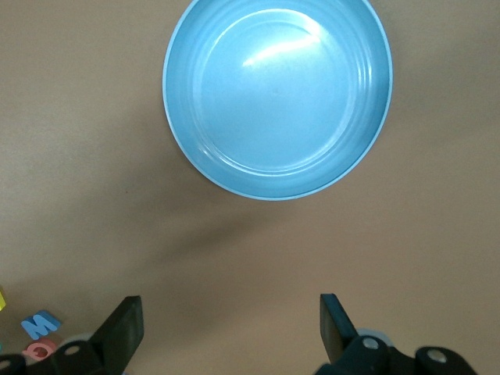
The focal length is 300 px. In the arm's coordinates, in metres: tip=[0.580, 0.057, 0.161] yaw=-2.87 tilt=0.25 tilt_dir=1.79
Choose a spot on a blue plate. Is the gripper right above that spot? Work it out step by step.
Blue plate: at (278, 85)
Going straight down, the gripper lands at: (240, 197)
Offset right in the picture ≈ 0.038 m
Offset up in the picture ≈ 0.103 m
Picture right, in the arm's axes = (cos(yaw), sin(yaw)) = (cos(-2.87), sin(-2.87)) = (-0.963, -0.268)
Picture up, in the arm's axes = (-sin(yaw), cos(yaw)) = (0.268, -0.963)
Move = offset right · picture right + offset up · picture up = 0.038 · (-0.963, -0.268) + 0.103 · (0.268, -0.963) = (-0.009, -0.109) m
Goal = tip + move = (0.580, 0.057) + (-0.009, -0.109) = (0.571, -0.052) m
Distance to move = √((-0.009)² + (-0.109)²) = 0.109 m
Lined up (within 0.02 m)? 0.109 ≥ 0.02, so no
